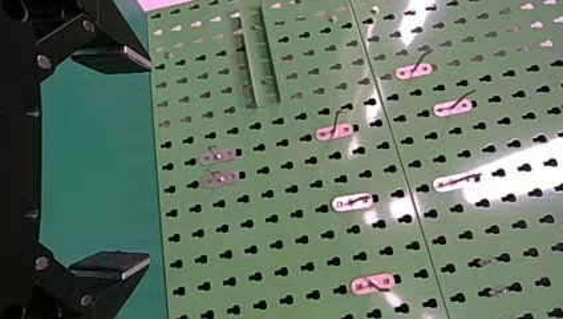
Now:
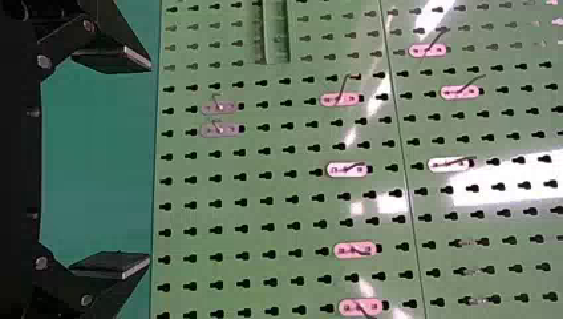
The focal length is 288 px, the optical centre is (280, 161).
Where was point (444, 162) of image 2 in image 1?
[449, 181]
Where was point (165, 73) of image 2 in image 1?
[160, 130]
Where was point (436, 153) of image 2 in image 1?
[439, 172]
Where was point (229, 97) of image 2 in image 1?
[225, 145]
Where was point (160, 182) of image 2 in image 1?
[168, 240]
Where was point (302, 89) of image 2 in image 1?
[296, 127]
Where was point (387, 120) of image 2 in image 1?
[384, 146]
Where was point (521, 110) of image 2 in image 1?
[517, 117]
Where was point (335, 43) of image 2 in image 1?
[321, 76]
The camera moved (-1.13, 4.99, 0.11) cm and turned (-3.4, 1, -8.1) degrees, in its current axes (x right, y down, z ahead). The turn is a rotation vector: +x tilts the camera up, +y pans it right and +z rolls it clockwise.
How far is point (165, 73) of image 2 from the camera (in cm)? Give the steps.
Match in image 1: (160, 130)
Lens distortion: small
Corrected for the turn = (160, 130) rotated by (3.4, -1, 8.1) degrees = (160, 95)
Disparity in y = 95 - 73 = 22 px
Pixels from centre = 95 - 161 = -66 px
Depth = (focal length · move down - pixels from centre · move ahead) / disparity = (288 · 4.99 - (-66) · 0.11) / 22 = (1437.12 - (-7.26)) / 22 = 1444.38 / 22 = 65.7 cm
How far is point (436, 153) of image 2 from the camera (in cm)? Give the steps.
Match in image 1: (439, 172)
Lens distortion: small
Corrected for the turn = (439, 172) rotated by (3.4, -1, 8.1) degrees = (430, 177)
Disparity in y = 177 - 153 = 24 px
Pixels from centre = 177 - 161 = 16 px
Depth = (focal length · move down - pixels from centre · move ahead) / disparity = (288 · 4.99 - 16 · 0.11) / 24 = (1437.12 - 1.76) / 24 = 1435.36 / 24 = 59.8 cm
